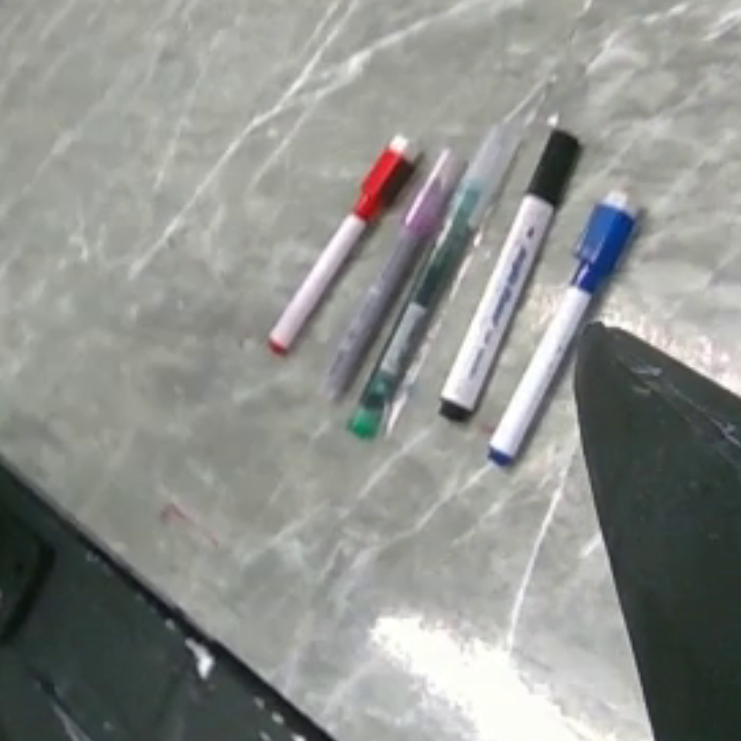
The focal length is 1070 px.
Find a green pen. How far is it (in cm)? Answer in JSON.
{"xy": [486, 172], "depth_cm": 44.7}
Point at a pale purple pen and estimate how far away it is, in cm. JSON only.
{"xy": [431, 200], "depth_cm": 46.1}
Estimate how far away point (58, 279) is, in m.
0.615
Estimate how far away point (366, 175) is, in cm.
49.6
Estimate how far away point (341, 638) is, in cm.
41.1
